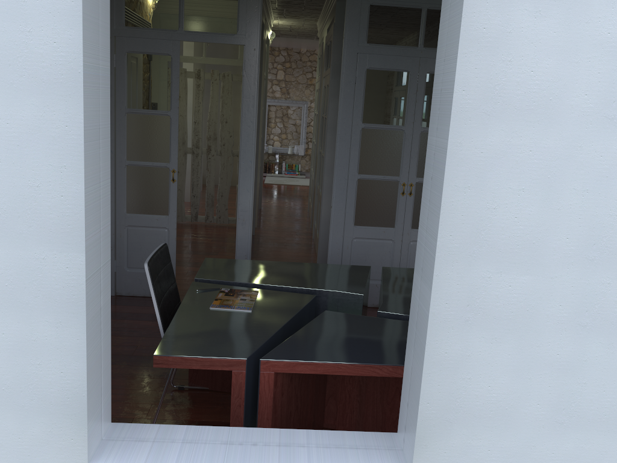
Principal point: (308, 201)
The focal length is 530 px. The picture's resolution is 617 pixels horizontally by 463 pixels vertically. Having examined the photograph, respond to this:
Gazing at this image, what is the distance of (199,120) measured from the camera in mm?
7214

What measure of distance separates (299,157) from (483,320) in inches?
446

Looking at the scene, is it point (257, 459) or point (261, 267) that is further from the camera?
point (261, 267)

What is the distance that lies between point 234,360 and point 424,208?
3.80 ft

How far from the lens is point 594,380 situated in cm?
178

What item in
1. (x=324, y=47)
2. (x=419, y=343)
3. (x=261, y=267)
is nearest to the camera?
(x=419, y=343)

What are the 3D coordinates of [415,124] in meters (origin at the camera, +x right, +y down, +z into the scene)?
(0.90, -0.65, 4.48)

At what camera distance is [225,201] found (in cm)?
743

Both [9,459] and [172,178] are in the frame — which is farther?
[172,178]

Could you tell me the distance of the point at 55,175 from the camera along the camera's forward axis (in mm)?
1593

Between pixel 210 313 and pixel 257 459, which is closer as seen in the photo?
pixel 257 459

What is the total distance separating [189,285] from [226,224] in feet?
8.42

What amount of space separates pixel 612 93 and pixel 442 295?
80 centimetres

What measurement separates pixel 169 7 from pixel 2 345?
3256 mm

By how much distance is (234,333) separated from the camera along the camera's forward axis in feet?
8.27

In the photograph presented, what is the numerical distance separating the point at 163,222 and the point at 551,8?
3.65 m

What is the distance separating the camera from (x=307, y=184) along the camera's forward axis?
11.7m

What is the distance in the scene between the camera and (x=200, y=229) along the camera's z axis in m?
7.14

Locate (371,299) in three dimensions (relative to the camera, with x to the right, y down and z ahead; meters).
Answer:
(0.56, 0.87, 4.74)

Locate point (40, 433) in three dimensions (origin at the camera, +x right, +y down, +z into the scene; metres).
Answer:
(-0.88, 0.76, 1.74)

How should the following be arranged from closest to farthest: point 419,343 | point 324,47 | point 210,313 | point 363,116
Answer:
point 419,343 < point 210,313 < point 363,116 < point 324,47

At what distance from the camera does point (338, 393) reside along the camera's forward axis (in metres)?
2.88

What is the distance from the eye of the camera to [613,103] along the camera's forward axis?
1615mm
